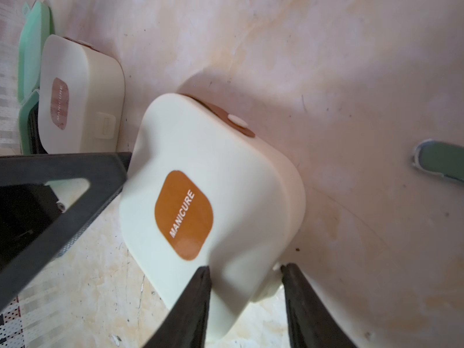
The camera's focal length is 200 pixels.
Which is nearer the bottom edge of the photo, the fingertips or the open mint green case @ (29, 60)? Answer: The fingertips.
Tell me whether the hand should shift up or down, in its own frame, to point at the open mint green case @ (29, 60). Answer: Up.
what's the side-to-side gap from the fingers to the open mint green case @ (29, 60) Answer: Left by 31.3 centimetres.
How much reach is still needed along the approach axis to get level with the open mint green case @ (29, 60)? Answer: 25.4 centimetres.
